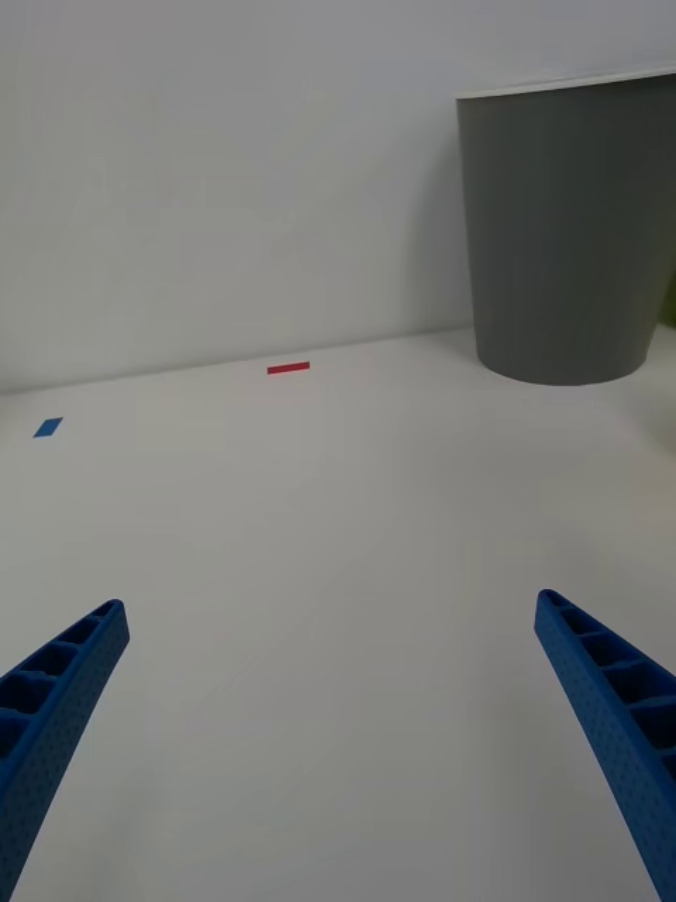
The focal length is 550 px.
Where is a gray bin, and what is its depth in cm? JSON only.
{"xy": [571, 227], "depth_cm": 41.4}
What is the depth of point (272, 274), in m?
0.593
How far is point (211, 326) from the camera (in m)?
0.614
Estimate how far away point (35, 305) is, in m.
0.585
